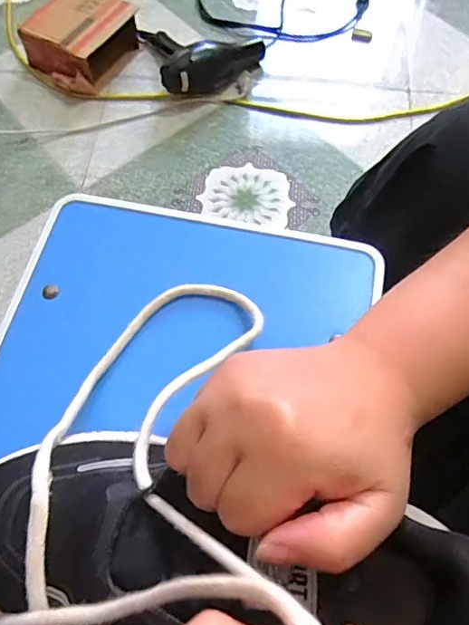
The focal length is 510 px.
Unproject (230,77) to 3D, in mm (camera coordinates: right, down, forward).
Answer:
(-10, -471, 1066)

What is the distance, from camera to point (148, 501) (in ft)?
0.71

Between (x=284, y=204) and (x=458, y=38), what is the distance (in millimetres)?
597

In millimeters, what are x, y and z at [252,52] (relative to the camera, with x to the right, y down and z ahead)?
(34, -526, 1084)

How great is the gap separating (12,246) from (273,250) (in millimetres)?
668

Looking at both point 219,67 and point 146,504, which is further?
point 219,67

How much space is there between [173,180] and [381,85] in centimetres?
49.0

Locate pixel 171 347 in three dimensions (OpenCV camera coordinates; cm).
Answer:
(-4.0, 2.2, 32.4)

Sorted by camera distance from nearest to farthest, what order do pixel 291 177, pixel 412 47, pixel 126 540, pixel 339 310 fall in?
pixel 126 540 → pixel 339 310 → pixel 291 177 → pixel 412 47

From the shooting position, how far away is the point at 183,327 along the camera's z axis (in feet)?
1.08

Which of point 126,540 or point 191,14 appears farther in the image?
point 191,14

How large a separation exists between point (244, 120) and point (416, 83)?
0.36m

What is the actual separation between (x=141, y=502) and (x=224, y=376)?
67 mm

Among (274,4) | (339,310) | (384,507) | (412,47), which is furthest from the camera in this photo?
(274,4)

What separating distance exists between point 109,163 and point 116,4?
352mm

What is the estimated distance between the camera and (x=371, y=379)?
0.701 feet

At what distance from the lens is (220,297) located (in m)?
0.34

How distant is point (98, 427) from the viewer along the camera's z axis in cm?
28.5

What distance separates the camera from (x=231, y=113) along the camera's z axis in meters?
1.04

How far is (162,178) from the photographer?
970 millimetres

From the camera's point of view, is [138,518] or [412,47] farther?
[412,47]

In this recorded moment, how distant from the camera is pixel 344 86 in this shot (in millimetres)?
1120

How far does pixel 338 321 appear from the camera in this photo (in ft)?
1.13
